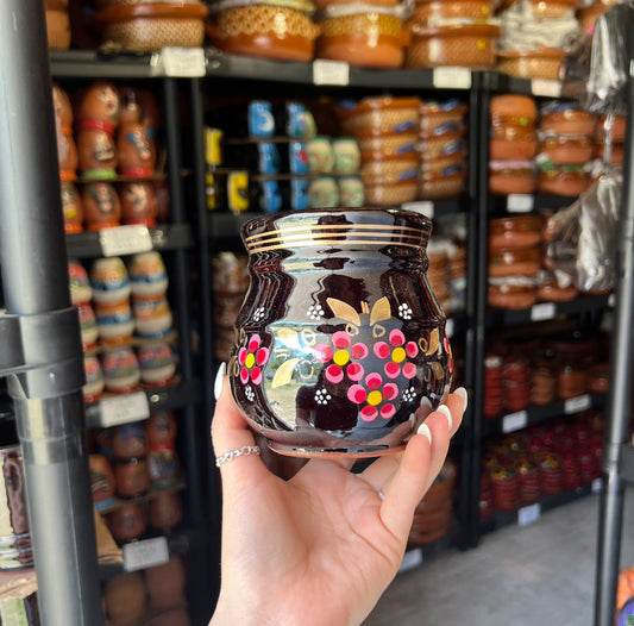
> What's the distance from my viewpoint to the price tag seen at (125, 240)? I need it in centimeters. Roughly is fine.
170
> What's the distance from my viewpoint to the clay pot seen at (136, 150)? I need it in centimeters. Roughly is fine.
173
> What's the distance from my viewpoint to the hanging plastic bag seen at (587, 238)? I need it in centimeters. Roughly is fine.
188
